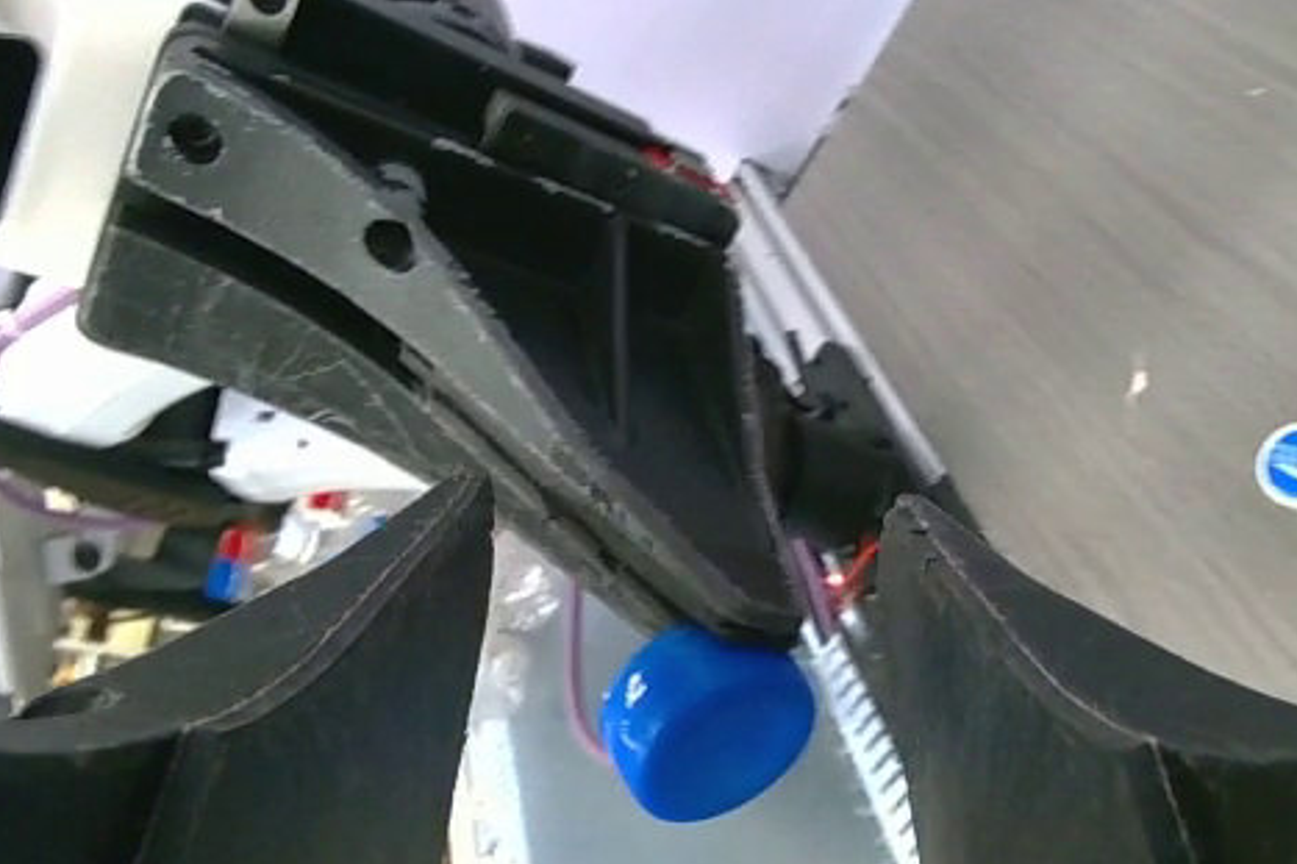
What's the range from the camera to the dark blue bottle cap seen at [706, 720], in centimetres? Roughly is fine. 15 centimetres
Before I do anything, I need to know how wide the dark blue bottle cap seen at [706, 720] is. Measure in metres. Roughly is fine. 0.03 metres
